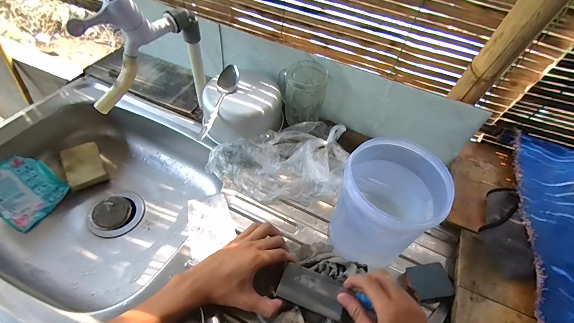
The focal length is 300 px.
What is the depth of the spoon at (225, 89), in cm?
53.8
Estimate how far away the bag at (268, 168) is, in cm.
55.1
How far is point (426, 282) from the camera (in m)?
0.439
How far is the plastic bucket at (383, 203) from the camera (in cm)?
42.8
